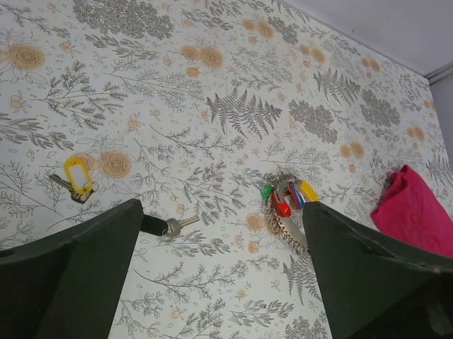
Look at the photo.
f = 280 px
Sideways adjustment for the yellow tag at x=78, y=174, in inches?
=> left 7.2 in
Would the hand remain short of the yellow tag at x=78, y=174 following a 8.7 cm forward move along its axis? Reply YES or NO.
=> YES
